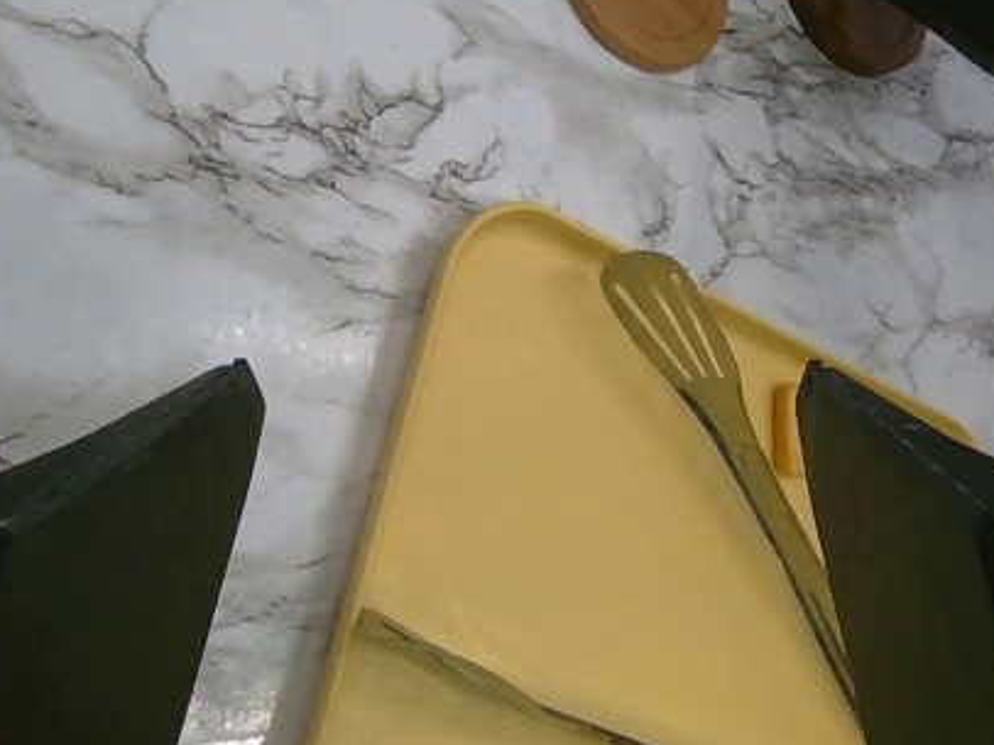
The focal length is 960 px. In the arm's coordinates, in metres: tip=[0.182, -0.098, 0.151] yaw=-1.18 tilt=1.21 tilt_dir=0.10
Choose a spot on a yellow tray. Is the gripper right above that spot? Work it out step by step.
Yellow tray: pixel (564, 535)
Spot straight below the gripper: (228, 440)
Gap right in the picture ≈ 0.113 m
Gap up in the picture ≈ -0.027 m
Picture right, in the arm's axes = (cos(yaw), sin(yaw)) = (cos(-1.18), sin(-1.18)) = (0.381, -0.925)
Picture up, in the arm's axes = (-sin(yaw), cos(yaw)) = (0.925, 0.381)
Move = gap right × picture right + gap up × picture up = 0.113 × (0.381, -0.925) + (-0.027) × (0.925, 0.381) = (0.018, -0.115) m
Target = tip + move = (0.182, -0.098) + (0.018, -0.115) = (0.200, -0.213) m
Distance to move = √(0.018² + (-0.115)²) = 0.116 m
Lined up (within 0.02 m)? 0.116 ≥ 0.02, so no
